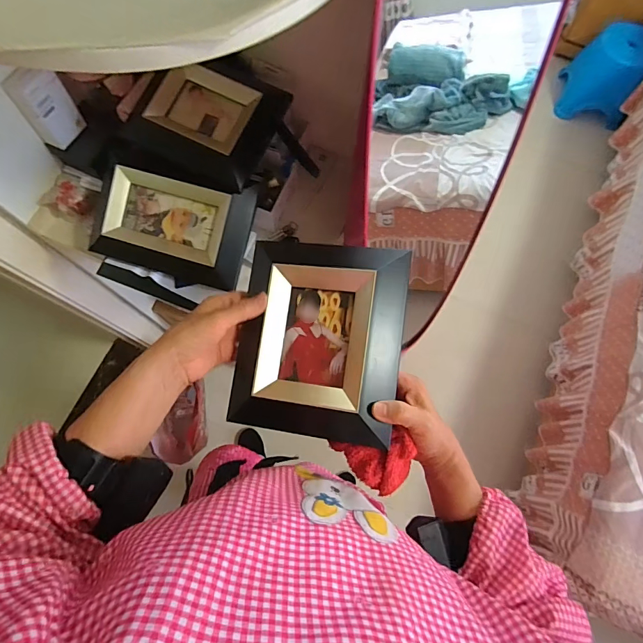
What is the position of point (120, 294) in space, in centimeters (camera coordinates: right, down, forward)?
(-51.0, -6.8, 101.3)

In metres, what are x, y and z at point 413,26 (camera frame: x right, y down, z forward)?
(0.488, -1.564, 2.119)

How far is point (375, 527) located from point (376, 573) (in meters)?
0.05

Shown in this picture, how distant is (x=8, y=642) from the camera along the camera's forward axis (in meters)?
0.17

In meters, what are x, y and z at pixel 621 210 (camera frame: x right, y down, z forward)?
(1.023, -0.378, 1.364)

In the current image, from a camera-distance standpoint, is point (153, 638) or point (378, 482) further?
point (378, 482)

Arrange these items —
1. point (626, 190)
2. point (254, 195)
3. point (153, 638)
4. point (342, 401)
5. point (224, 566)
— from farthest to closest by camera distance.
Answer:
point (626, 190) → point (254, 195) → point (342, 401) → point (224, 566) → point (153, 638)

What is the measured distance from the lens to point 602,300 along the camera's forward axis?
1.25 metres

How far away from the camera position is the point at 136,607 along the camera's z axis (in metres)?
0.19

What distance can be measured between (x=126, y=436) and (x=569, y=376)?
1.29 metres

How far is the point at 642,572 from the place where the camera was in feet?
2.79

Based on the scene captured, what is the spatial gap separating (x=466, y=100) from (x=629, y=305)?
91.4 centimetres

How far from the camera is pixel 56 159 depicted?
26.54 inches

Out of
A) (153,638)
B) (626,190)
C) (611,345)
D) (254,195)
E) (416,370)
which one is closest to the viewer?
(153,638)

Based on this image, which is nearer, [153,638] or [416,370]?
[153,638]

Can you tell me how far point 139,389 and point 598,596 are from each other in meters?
1.06

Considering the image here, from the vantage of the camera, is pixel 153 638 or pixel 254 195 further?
pixel 254 195

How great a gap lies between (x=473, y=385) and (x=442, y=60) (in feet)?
4.71

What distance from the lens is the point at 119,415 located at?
1.144ft

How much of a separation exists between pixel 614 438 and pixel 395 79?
162.0 cm

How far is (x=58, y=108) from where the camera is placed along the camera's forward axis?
0.60m

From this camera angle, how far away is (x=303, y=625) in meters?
0.20

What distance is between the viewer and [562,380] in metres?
1.27
